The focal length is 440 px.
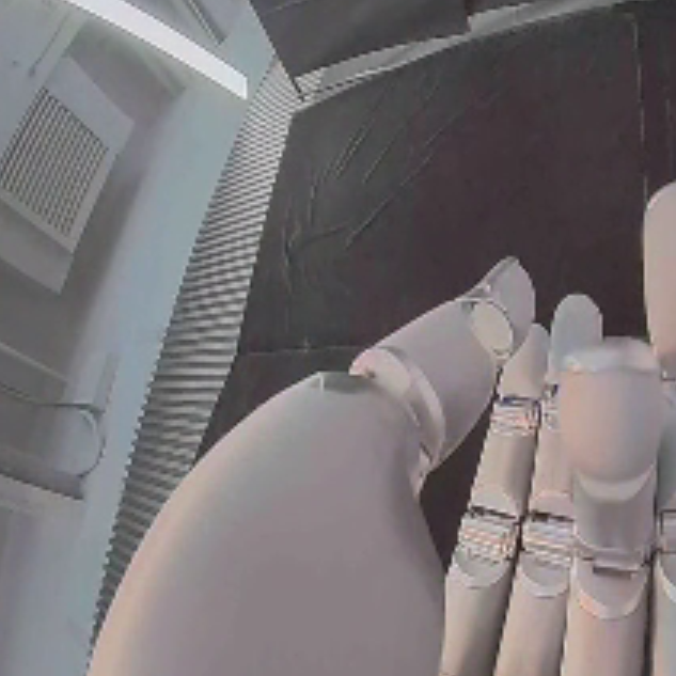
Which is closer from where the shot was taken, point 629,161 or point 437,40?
point 629,161

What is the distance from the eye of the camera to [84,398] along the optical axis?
1.794 meters

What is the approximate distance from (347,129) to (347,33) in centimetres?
23.8

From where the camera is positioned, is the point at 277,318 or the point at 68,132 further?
the point at 68,132

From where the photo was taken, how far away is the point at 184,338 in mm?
1470

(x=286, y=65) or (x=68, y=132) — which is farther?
(x=68, y=132)

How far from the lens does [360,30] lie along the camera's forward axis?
1.220 metres

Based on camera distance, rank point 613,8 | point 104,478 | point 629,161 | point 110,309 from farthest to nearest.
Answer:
point 110,309
point 104,478
point 613,8
point 629,161

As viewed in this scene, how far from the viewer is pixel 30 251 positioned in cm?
166.4

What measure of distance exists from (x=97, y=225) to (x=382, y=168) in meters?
1.551

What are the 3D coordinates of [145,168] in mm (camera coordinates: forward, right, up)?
(2108, -973, 704)

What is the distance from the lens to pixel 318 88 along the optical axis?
4.887 feet

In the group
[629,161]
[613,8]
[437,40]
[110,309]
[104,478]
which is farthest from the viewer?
[110,309]

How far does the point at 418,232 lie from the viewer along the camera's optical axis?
0.999 meters

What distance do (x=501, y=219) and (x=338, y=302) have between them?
41.3 centimetres

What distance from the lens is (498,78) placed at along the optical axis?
1036 millimetres

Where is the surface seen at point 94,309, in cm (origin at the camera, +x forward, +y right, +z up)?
(194.2, -115.1, 14.4)

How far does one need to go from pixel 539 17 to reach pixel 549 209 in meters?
0.568

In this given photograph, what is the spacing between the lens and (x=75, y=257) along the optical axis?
6.195ft

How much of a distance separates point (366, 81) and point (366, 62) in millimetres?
91

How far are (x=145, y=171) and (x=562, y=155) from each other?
1.935 meters

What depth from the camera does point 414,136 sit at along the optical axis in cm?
112.0

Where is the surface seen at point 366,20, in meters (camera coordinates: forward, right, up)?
(1.196, 0.061, 0.751)
